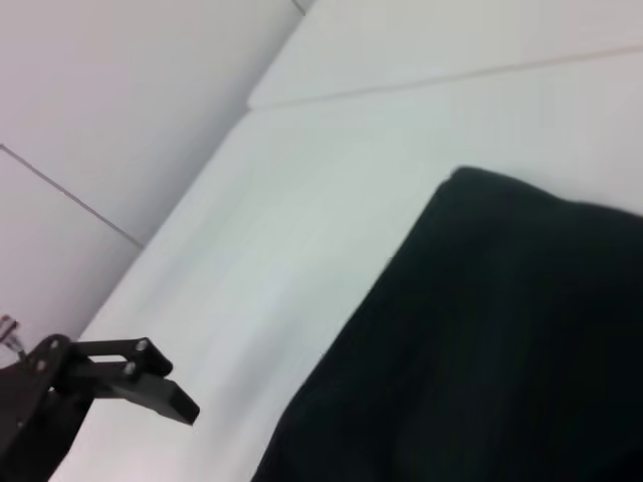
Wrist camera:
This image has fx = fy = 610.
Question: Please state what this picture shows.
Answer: The picture shows a dark piece of what appears to be fabric on a white surface, with part of a black gripper visible at the lower left.

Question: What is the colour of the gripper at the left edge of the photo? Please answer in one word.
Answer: Black

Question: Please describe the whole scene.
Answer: A large, very dark item that looks like cloth occupies the lower right of the view and rests against a pale, plain surface. Part of a black mechanical gripper enters from the lower left. Thin seam-like lines cross the pale background, and the image is somewhat blurry.

Question: What's the distance to the spot at 503,331 from the camera position? [metres]
Answer: 0.304

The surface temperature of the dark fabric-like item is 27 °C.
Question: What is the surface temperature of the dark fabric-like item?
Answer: The surface temperature of the dark fabric-like item is 27 °C.

